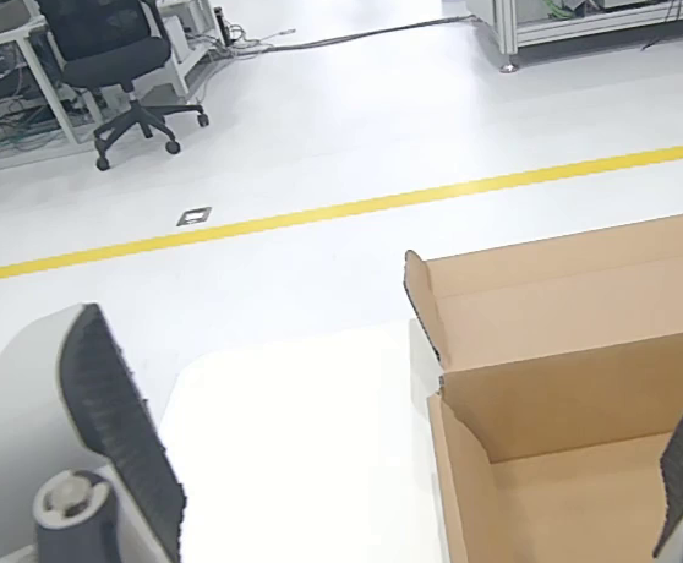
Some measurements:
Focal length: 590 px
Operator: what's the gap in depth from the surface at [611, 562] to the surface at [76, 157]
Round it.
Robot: 2.9 meters
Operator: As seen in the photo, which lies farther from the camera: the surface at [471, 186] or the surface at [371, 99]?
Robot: The surface at [371, 99]
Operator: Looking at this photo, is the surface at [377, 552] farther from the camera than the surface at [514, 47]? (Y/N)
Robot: N
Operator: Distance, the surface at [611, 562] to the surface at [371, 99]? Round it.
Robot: 2.9 meters
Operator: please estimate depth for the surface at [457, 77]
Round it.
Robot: 3.0 meters
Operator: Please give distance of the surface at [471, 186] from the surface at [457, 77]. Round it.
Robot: 1.1 meters
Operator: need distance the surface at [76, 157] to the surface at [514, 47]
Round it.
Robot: 2.3 meters
